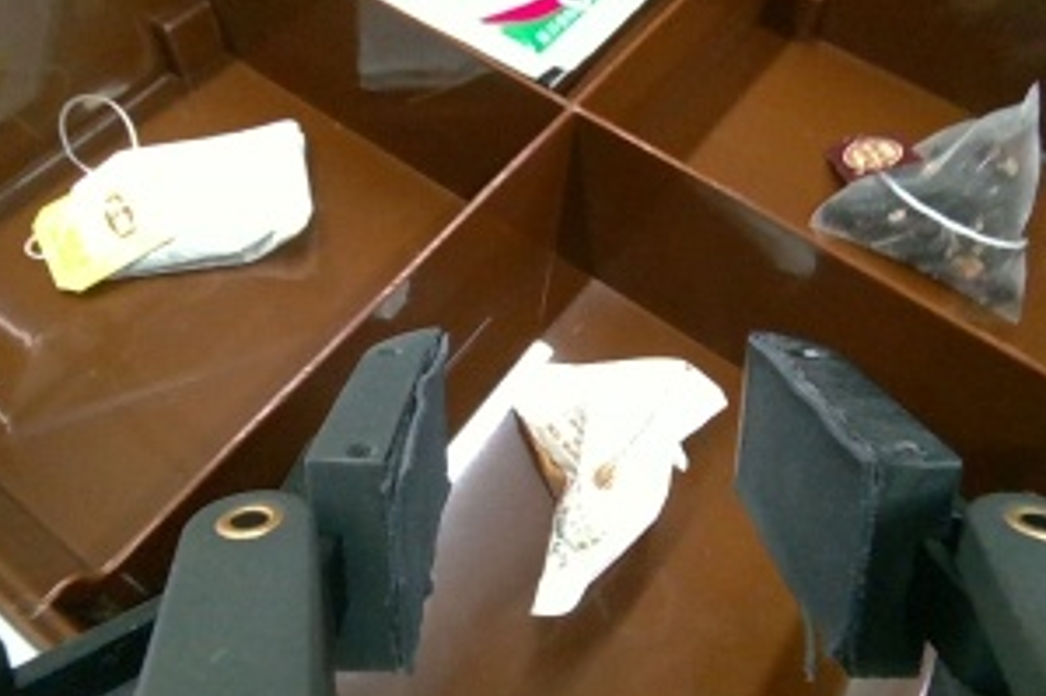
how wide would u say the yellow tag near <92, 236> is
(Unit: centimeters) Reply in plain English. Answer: Somewhere near 2.3 cm.
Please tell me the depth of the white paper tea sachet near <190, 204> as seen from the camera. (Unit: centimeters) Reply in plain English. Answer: Roughly 18.6 cm from the viewpoint.
